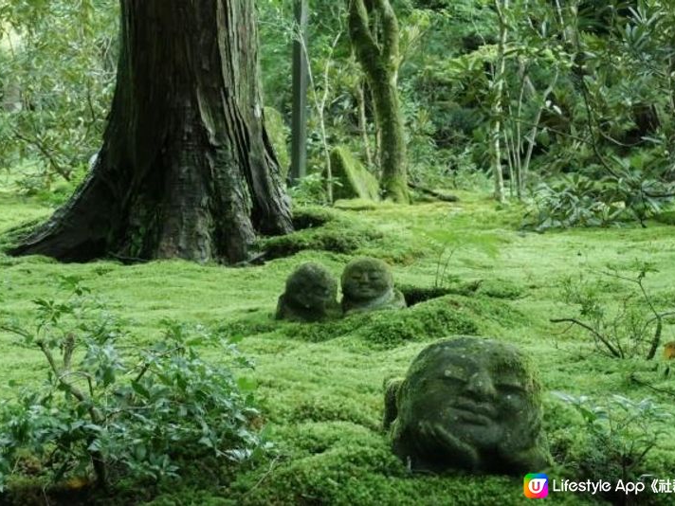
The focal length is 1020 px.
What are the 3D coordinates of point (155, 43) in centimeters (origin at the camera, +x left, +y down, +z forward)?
(135, -156, 755)

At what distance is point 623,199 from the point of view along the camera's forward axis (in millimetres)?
5237

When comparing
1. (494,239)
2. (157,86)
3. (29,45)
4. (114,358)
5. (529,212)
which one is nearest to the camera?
(114,358)

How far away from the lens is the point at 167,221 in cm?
757

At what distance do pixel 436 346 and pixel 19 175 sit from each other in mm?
14787

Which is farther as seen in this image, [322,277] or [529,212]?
[529,212]

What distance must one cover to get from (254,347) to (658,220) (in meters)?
6.44

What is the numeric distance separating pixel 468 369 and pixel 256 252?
4.80 meters

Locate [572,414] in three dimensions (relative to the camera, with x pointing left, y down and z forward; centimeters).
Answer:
(-83, 57, 360)

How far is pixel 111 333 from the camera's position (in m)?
3.28

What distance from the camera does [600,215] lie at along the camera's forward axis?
540cm

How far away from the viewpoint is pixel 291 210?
333 inches

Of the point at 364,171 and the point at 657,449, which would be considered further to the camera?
the point at 364,171

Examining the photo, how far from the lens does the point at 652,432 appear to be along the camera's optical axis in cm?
341

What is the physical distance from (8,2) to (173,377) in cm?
1064

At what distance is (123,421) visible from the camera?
3.07m

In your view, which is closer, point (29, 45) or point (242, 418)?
point (242, 418)

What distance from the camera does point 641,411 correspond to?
10.0 ft

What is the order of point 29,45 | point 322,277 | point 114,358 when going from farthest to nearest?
point 29,45 → point 322,277 → point 114,358

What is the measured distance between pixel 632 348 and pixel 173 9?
171 inches

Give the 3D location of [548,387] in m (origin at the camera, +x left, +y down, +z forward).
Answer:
(-0.83, 0.53, 4.02)

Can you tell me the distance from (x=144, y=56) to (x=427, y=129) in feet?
33.7

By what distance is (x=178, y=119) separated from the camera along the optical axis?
7.60m
